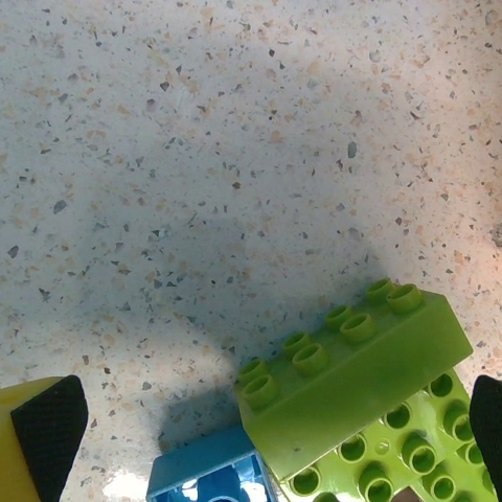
Measured from the fingertips in the gripper frame, the blue brick at [205, 472] lies 19 mm to the left, 28 mm down and 1 mm forward.
The distance between the camera and the long lime green studded brick at [358, 361] comes out to 106 mm.
The side of the gripper that the long lime green studded brick at [358, 361] is on is the right.
